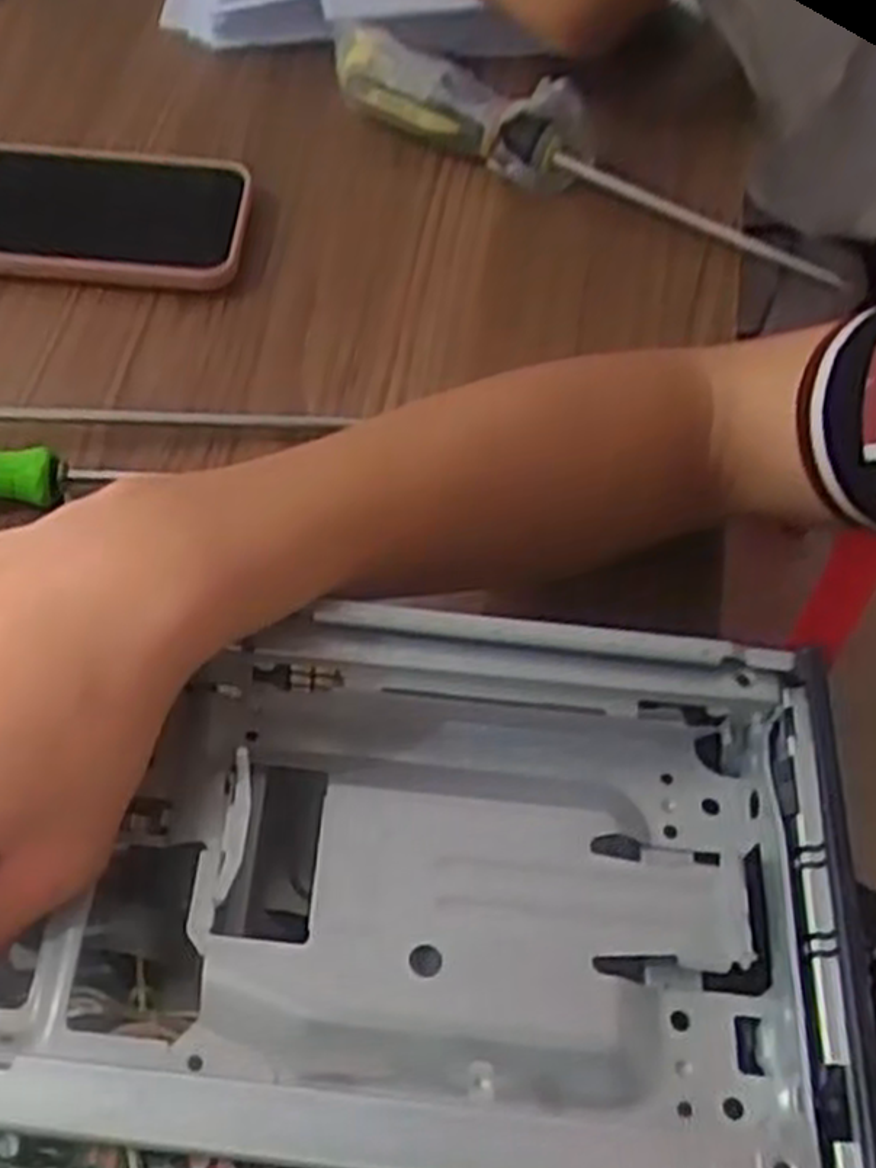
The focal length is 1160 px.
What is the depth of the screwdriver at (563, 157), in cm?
54.1
